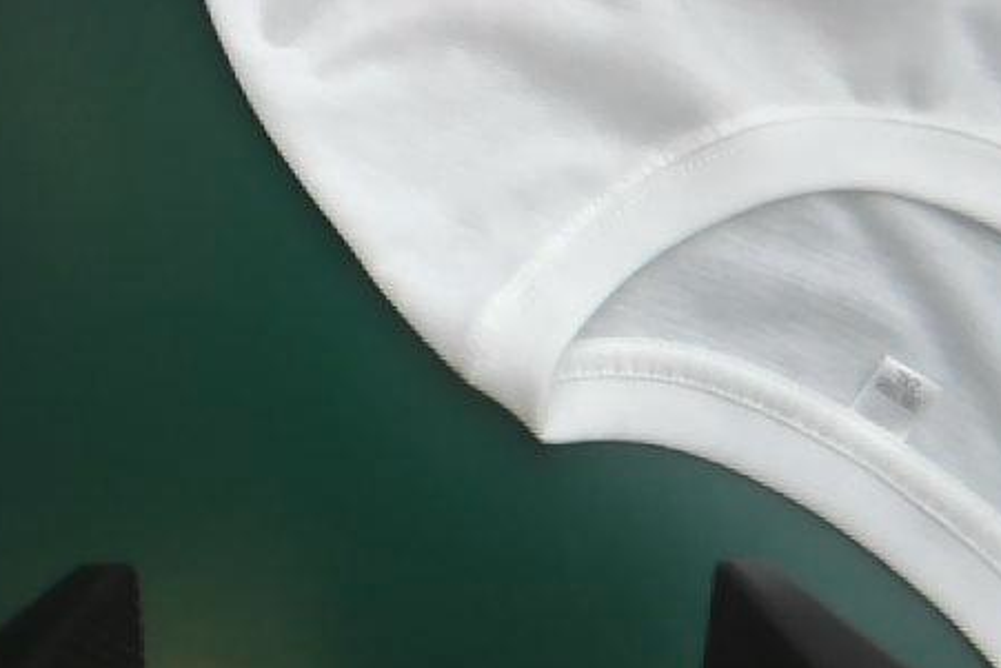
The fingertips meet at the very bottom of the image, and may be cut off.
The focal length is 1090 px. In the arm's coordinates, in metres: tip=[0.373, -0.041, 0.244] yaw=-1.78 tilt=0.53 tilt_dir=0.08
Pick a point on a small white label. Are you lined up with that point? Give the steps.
Small white label: at (895, 391)
Going straight down, the gripper lands at: (534, 564)
Offset right in the image ≈ 0.089 m
Offset up in the image ≈ 0.039 m
Image right, in the arm's axes = (cos(yaw), sin(yaw)) = (cos(-1.78), sin(-1.78)) = (-0.208, -0.978)
Image up, in the arm's axes = (-sin(yaw), cos(yaw)) = (0.978, -0.208)
Move = offset right × image right + offset up × image up = 0.089 × (-0.208, -0.978) + 0.039 × (0.978, -0.208) = (0.020, -0.095) m
Target = tip + move = (0.373, -0.041) + (0.020, -0.095) = (0.393, -0.136) m
Length of the move = √(0.020² + (-0.095)²) = 0.097 m
Lined up (within 0.02 m)? 0.097 ≥ 0.02, so no
